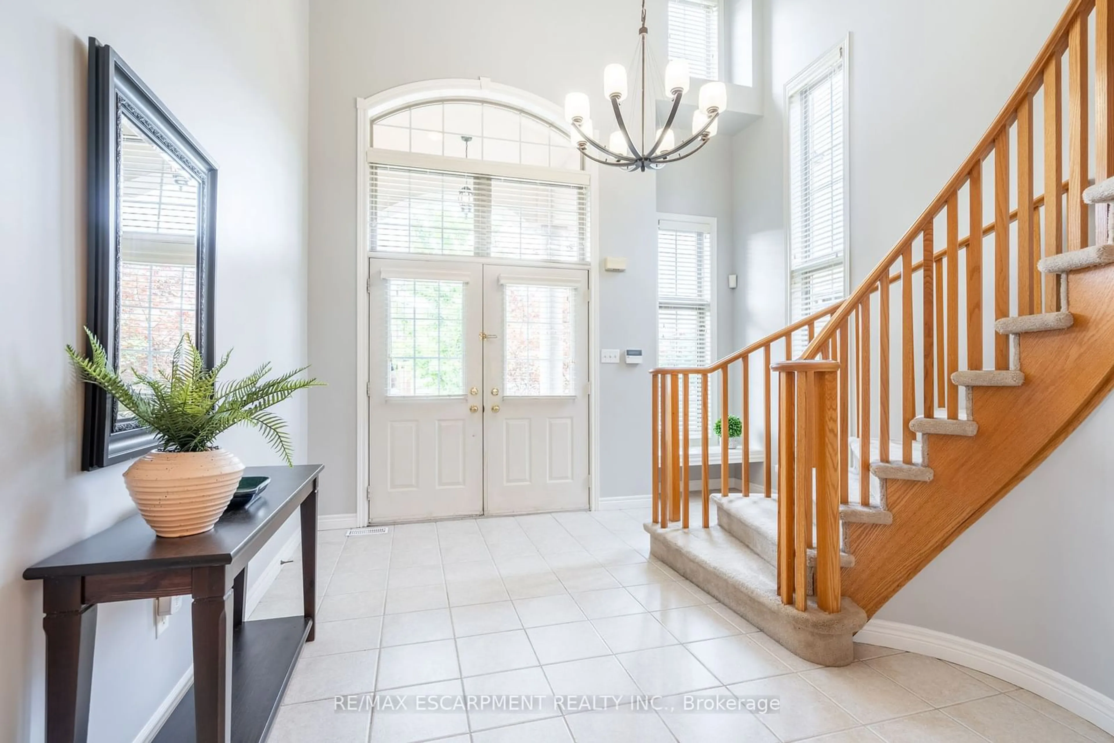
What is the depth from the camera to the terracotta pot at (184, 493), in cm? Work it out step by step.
Edges: (123, 475), (243, 475)
Physical size parallel to the image plane ≈ 29.8 cm
Apparent size = 243 − 123 = 120 px
Focal length ≈ 520 px
Distance from the camera = focal length × physical size ÷ apparent size = 520 × 29.8 ÷ 120 = 129.1 cm
